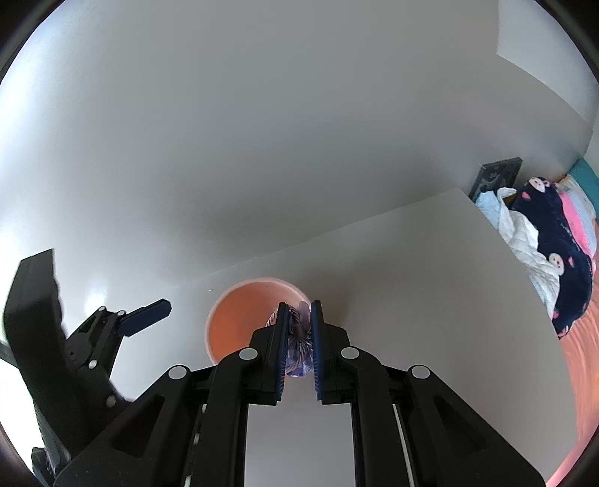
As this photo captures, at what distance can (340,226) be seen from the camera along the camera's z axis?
25.5 cm

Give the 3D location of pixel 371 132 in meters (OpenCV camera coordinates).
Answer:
(0.062, -0.103, 0.173)

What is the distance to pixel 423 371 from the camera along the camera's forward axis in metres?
0.06

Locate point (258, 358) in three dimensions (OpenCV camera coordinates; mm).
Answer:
(-14, 36, 72)

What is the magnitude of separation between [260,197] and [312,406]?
0.18 metres

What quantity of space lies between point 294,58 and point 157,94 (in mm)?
90

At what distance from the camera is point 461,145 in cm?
20.8

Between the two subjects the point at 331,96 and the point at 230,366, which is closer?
the point at 230,366

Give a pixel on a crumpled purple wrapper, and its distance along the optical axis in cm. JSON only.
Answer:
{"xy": [300, 337], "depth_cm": 11.0}

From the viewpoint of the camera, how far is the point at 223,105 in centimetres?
12.2

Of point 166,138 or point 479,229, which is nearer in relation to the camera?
point 166,138

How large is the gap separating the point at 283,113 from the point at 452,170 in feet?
0.77

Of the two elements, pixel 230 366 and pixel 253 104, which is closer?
pixel 230 366

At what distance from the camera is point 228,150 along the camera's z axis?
15.1 cm

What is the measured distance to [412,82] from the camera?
0.14m

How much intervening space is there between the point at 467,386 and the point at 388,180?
223 mm

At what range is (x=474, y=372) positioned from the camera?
0.15 meters

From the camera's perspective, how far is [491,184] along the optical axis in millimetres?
277
